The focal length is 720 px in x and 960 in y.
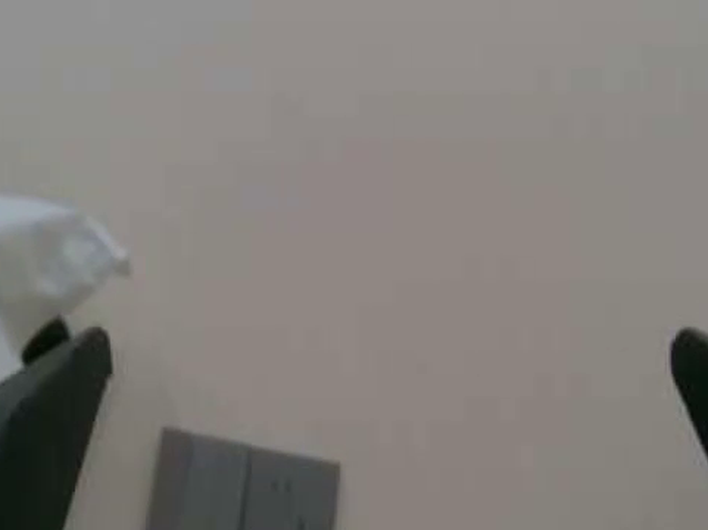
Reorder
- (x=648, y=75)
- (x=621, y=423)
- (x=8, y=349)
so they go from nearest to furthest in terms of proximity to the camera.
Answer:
(x=8, y=349) → (x=621, y=423) → (x=648, y=75)

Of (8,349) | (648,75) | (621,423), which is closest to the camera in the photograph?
(8,349)

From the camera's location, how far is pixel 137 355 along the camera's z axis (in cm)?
68.3

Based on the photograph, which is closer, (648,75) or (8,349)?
(8,349)

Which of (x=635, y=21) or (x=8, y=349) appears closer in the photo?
(x=8, y=349)

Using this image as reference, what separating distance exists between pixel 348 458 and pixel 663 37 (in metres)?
0.487

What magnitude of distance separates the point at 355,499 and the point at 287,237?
207mm

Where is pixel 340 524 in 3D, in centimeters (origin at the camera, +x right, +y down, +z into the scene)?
(-1.2, 17.6, 64.1)

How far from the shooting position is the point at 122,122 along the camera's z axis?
29.56 inches

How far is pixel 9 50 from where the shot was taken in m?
0.765

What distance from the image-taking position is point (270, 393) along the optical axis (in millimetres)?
677

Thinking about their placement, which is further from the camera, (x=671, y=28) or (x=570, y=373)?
(x=671, y=28)

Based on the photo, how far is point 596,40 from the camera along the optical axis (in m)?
0.802

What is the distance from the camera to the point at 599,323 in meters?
0.712

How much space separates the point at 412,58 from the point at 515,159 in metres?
0.137

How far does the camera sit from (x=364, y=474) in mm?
657

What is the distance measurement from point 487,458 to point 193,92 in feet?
1.349

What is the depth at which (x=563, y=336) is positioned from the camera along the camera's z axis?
70.7 cm

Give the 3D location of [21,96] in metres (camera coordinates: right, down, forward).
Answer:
(-0.351, -0.133, 0.753)

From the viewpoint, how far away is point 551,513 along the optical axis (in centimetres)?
65.3

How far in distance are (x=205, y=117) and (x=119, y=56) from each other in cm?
10.8

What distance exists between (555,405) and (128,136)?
47.4cm

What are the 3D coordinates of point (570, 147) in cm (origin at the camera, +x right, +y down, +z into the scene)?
(22.3, -9.0, 76.4)
